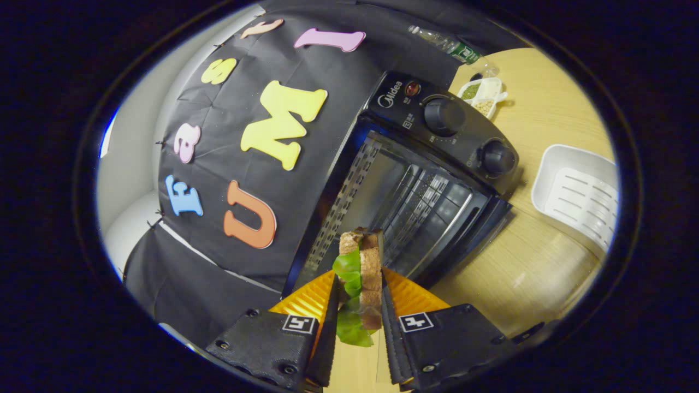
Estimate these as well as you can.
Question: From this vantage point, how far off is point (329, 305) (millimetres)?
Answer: 84 mm

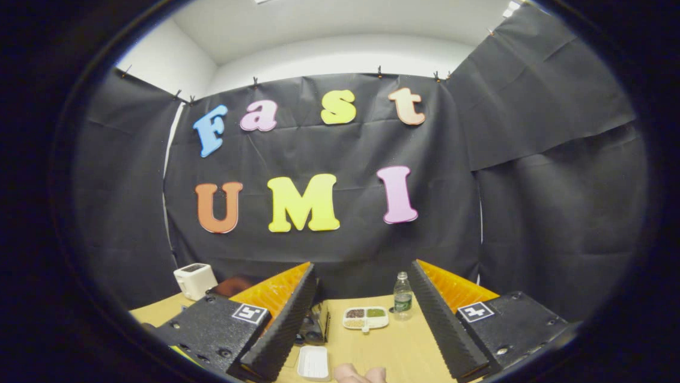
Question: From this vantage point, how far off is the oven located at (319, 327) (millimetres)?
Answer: 403 mm

